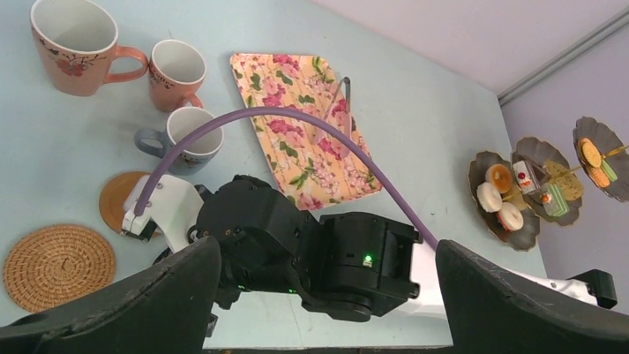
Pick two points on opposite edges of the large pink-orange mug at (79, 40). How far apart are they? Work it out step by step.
Real size ≈ 8.5 cm
Endpoints: (40, 55), (116, 28)
Size in the image = sqrt((116 - 40)^2 + (55 - 28)^2) = 81 px
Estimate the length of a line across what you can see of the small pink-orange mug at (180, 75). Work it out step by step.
Real size ≈ 6.8 cm
Endpoints: (149, 75), (205, 75)
Size in the image = 205 - 149 = 56 px
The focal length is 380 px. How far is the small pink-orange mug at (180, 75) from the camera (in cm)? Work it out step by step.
Distance = focal length * real size / size in the image = 380 * 6.8 / 56 = 46.1 cm
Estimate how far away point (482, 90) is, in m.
1.093
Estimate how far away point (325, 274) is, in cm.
30.2
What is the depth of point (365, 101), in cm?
79.0
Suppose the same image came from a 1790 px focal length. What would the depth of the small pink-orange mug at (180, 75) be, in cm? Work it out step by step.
Distance = focal length * real size / size in the image = 1790 * 6.8 / 56 = 217.4 cm
